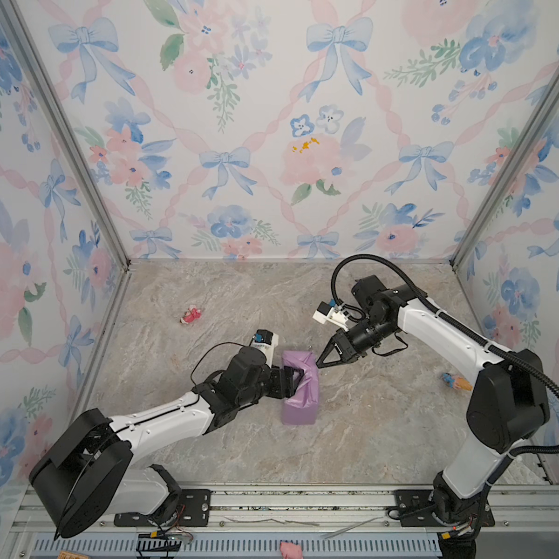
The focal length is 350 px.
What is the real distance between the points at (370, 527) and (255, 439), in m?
0.308
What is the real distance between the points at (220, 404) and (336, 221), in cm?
76.1
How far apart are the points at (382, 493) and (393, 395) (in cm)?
24.1
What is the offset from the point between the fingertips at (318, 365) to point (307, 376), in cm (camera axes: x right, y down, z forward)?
-2.2, 3.0, 2.5
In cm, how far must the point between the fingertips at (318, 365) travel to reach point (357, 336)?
11.9
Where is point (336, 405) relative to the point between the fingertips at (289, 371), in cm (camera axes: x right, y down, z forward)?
12.7, 10.3, 6.3
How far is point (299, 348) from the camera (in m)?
1.029
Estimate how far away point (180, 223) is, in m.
1.159
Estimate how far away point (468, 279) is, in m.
1.238
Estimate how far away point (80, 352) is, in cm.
100.3
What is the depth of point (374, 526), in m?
0.745
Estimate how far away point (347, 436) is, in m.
0.860
